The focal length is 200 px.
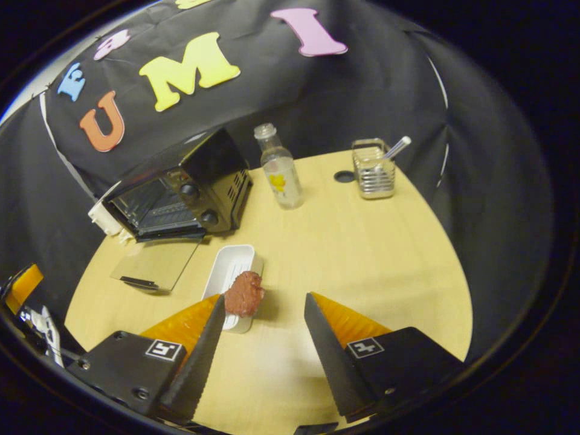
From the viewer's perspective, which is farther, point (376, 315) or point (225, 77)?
point (225, 77)

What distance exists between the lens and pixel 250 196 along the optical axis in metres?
0.49

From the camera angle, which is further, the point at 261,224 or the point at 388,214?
the point at 261,224

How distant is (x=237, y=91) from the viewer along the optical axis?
1.609 feet

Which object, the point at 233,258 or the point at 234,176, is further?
the point at 234,176

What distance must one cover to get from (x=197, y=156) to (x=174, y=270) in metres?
0.27

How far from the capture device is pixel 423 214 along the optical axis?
11.83 inches

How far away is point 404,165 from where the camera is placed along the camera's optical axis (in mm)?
670

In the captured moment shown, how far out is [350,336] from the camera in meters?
0.08

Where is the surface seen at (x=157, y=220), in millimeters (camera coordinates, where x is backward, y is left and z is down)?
(-441, 359, 6)

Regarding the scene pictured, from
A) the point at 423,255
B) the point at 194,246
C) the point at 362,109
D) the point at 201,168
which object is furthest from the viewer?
the point at 362,109

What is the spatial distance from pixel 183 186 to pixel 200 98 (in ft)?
1.55

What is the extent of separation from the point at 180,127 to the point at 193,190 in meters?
0.49

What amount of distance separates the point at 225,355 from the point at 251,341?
1.93 inches

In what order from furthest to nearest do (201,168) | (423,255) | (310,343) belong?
(201,168) > (423,255) > (310,343)

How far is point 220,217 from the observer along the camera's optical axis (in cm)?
35.4

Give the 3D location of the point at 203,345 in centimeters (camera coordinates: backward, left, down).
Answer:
(-7.1, 4.1, 7.5)

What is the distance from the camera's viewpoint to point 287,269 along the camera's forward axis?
297 millimetres

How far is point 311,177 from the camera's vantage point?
0.49m

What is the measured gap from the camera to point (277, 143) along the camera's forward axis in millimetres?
323

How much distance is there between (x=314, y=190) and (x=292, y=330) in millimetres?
330

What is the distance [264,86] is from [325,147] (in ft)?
1.03

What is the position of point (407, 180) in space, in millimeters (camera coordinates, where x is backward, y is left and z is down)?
(-379, -272, -94)
